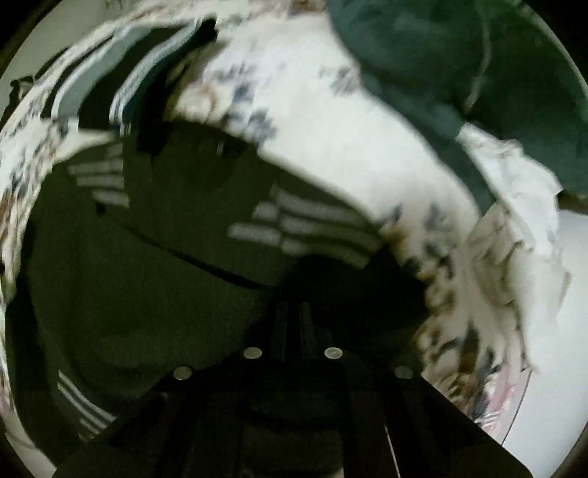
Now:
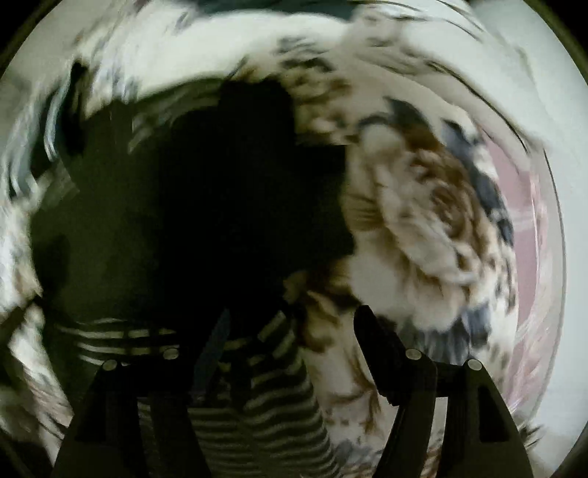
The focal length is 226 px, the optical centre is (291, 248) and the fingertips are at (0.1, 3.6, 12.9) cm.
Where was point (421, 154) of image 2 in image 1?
[460, 375]
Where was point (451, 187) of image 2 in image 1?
[463, 401]
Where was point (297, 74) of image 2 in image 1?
[430, 270]
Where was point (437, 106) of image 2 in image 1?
[491, 339]
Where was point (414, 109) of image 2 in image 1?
[477, 339]
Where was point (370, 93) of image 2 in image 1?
[462, 315]
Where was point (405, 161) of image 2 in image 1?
[449, 380]
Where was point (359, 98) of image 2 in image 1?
[454, 319]
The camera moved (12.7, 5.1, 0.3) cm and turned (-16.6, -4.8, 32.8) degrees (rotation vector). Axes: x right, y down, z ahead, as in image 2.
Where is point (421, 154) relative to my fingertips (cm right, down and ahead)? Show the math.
Same point in image 1: (460, 375)
Lens distortion: too large to triangulate
Depth by eye ≈ 16.9 cm
Right of the camera ≈ 12.0 cm
Down from the camera ≈ -8.6 cm
From the fingertips = (right, down, depth) - fingertips = (12.0, -8.6, 16.9) - (0.1, 3.6, 12.9) = (11.9, -12.2, 4.0) cm
Is that point where the fingertips would close? no
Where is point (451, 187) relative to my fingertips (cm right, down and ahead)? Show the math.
Same point in image 1: (463, 401)
Lens distortion: too large to triangulate
Depth by eye ≈ 16.6 cm
Right of the camera ≈ 14.9 cm
Down from the camera ≈ -5.7 cm
From the fingertips = (right, down, depth) - fingertips = (14.9, -5.7, 16.6) - (0.1, 3.6, 12.9) = (14.8, -9.3, 3.7) cm
Is that point where the fingertips would close? no
